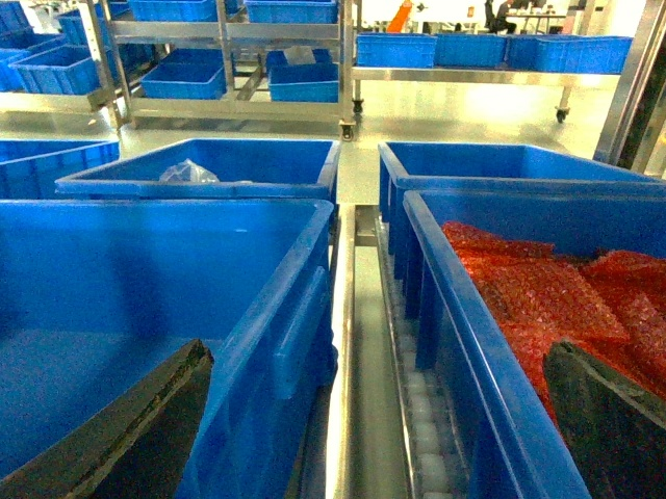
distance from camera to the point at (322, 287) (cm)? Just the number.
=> 29.9
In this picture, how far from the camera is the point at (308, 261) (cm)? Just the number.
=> 27.7
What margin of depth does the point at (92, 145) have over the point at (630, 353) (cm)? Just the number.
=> 54.5
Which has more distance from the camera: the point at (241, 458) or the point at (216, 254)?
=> point at (216, 254)
